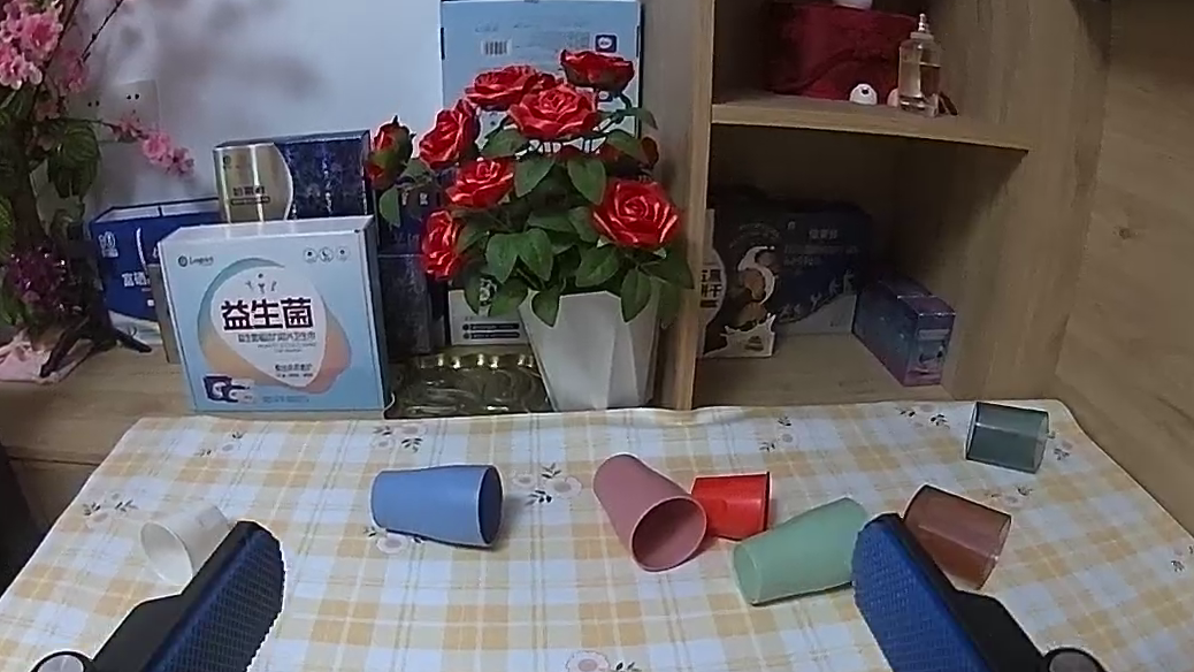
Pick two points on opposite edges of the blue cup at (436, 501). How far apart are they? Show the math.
True span ≈ 6.5 cm
Edge pixels: (436, 467), (436, 541)
Span in pixels = 541 - 467 = 74 px
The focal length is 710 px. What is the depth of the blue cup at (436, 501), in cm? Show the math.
Depth = focal length · true span / span in pixels = 710 · 6.5 / 74 = 62.4 cm
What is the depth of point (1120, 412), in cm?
67.1
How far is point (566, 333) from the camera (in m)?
0.765
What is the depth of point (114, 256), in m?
0.972
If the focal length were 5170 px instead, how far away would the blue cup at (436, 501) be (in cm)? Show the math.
Depth = focal length · true span / span in pixels = 5170 · 6.5 / 74 = 454.1 cm
